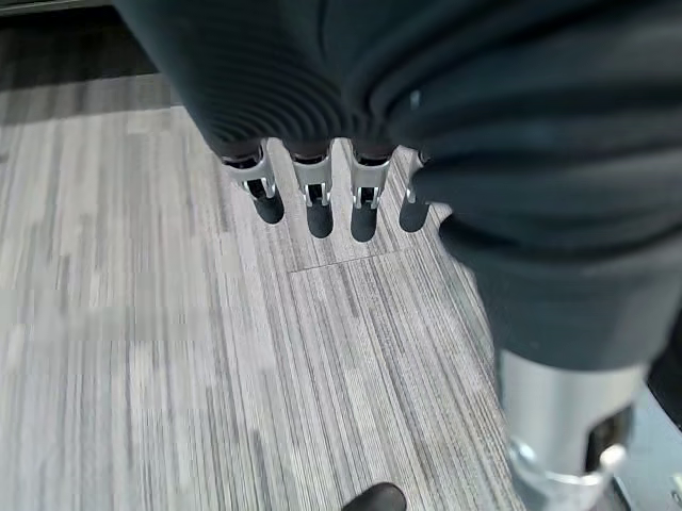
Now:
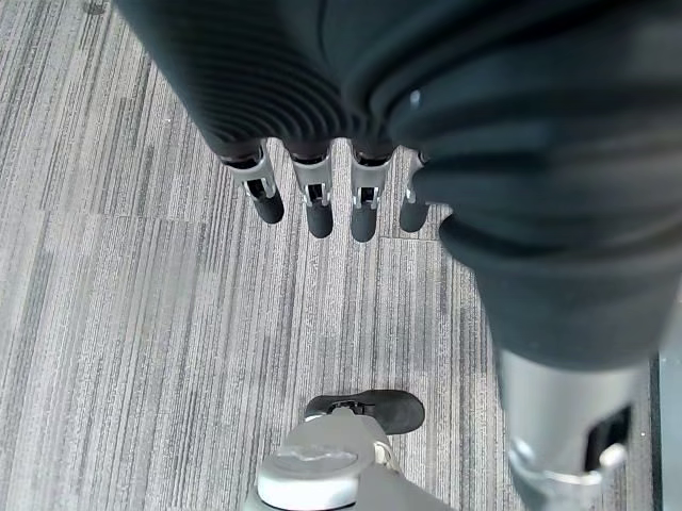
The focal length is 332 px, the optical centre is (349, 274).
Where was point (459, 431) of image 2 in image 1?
[399, 406]
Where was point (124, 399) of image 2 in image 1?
[72, 491]
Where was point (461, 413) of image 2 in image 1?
[396, 389]
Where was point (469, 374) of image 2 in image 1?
[391, 354]
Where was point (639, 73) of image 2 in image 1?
on the gripper
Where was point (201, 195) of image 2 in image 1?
[120, 278]
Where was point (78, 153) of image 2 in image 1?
out of view
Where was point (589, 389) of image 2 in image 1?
on the gripper
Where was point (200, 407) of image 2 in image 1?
[154, 471]
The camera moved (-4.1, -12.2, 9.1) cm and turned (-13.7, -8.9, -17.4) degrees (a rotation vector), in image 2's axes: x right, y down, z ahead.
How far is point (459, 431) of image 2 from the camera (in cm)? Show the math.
In image 1: (399, 406)
Lens distortion: small
Without the rotation = (399, 406) rotated by (13.7, 8.9, 17.4) degrees = (419, 340)
Parallax in y = 340 − 431 = -91 px
Pixels from centre = 340 − 274 = 66 px
Depth = (focal length × move down − pixels from centre × move ahead) ÷ parallax = (332 × (-12.2) − 66 × 9.1) ÷ (-91) = (-4050.4 − 600.6) ÷ (-91) = -4651 ÷ (-91) = 51.1 cm
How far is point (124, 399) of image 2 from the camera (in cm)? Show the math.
In image 1: (72, 491)
Lens distortion: small
Without the rotation = (72, 491) rotated by (13.7, 8.9, 17.4) degrees = (137, 311)
Parallax in y = 311 − 399 = -88 px
Pixels from centre = 311 − 274 = 37 px
Depth = (focal length × move down − pixels from centre × move ahead) ÷ parallax = (332 × (-12.2) − 37 × 9.1) ÷ (-88) = (-4050.4 − 336.7) ÷ (-88) = -4387.1 ÷ (-88) = 49.9 cm
